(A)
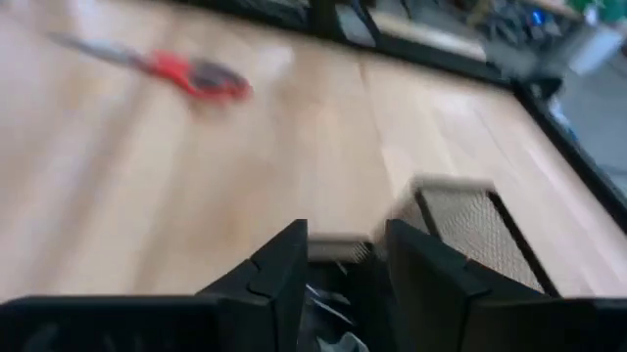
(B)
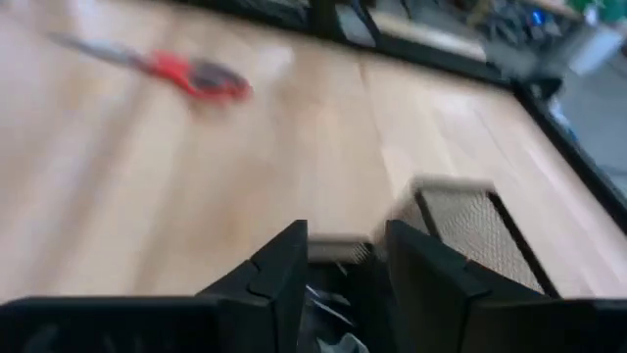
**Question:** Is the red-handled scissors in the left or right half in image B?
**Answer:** Left.

